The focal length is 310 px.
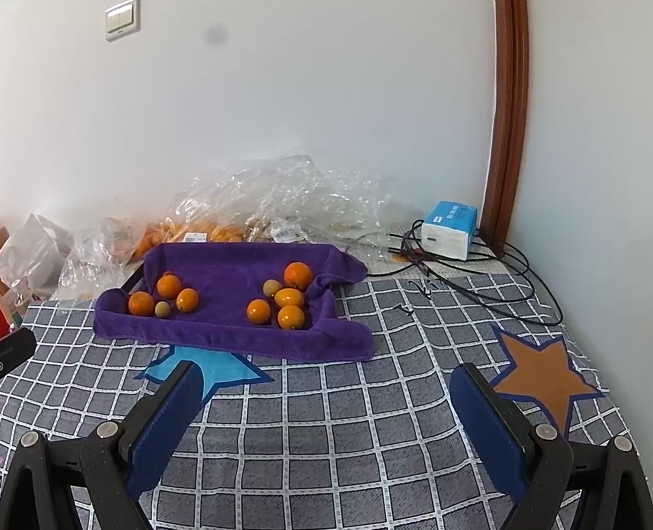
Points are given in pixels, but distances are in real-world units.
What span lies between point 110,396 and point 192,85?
559mm

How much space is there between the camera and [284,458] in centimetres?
24.5

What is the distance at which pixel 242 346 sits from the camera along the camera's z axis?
354mm

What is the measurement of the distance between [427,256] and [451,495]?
40.6cm

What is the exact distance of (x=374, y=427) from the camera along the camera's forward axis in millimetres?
273

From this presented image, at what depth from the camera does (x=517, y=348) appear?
344 millimetres

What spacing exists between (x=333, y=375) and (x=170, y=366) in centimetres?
20.0

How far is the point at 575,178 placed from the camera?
0.390m

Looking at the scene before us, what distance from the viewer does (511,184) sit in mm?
580

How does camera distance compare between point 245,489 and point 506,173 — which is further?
point 506,173

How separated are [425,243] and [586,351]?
13.91 inches

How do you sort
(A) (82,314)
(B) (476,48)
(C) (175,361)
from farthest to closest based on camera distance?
(B) (476,48)
(A) (82,314)
(C) (175,361)

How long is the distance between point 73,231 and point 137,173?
0.287 m

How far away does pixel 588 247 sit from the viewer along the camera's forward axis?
1.234 ft

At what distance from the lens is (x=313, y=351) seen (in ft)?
1.130

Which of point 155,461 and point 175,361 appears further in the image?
point 175,361

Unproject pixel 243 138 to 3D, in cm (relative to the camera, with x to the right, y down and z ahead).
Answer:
(-16.5, -25.4, 57.5)

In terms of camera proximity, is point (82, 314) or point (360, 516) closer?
point (360, 516)

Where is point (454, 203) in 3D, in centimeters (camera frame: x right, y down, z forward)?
(26.8, -13.1, 61.6)

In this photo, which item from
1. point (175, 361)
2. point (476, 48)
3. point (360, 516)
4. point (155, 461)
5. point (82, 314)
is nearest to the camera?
point (155, 461)

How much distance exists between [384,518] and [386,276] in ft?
1.174

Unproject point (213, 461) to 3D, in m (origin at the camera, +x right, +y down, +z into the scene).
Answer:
(-0.106, 0.182, 0.237)

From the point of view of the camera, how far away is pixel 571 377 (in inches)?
11.28
